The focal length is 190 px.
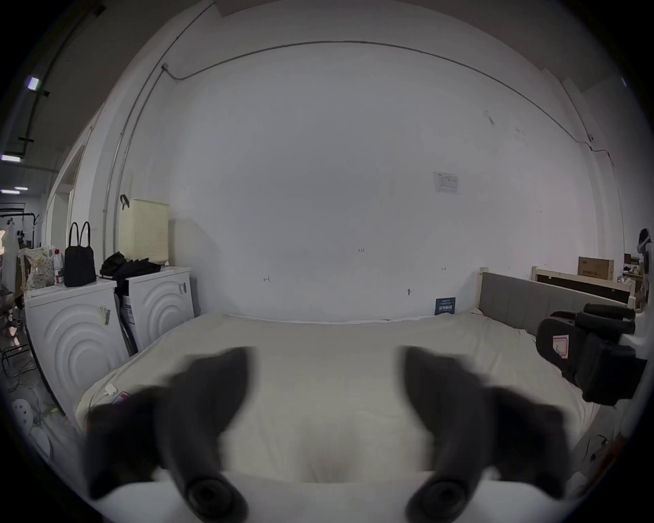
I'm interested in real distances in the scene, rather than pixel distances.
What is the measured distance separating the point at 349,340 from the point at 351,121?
1477 mm

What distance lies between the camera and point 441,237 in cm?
122.4

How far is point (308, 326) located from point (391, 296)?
1.931 feet

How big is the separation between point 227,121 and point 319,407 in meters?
2.014

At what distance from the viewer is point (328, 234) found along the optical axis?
126.1 centimetres

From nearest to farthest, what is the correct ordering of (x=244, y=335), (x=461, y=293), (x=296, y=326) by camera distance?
(x=244, y=335) → (x=296, y=326) → (x=461, y=293)

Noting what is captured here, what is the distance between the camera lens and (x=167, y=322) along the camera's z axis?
91.7cm

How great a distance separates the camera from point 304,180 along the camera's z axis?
1.243 meters

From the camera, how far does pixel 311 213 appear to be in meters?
1.256

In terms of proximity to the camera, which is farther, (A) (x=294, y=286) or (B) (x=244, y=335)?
(A) (x=294, y=286)

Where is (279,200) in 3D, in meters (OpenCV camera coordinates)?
(-0.327, -0.423, 1.261)

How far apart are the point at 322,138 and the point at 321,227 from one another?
669 mm

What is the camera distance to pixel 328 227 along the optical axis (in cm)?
125.8

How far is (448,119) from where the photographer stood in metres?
1.136

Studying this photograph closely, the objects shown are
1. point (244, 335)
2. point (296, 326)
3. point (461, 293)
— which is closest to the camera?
point (244, 335)

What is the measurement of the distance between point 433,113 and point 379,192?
94.6cm

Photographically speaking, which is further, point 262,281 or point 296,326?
point 262,281

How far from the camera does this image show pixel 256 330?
3.363 feet

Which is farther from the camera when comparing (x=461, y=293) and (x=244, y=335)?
(x=461, y=293)

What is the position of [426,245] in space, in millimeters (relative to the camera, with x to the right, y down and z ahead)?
(695, -116, 1234)

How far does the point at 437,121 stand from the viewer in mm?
1146

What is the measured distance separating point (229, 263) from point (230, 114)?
1.320 metres

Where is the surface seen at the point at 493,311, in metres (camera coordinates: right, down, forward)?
(1.113, 0.333, 0.959)
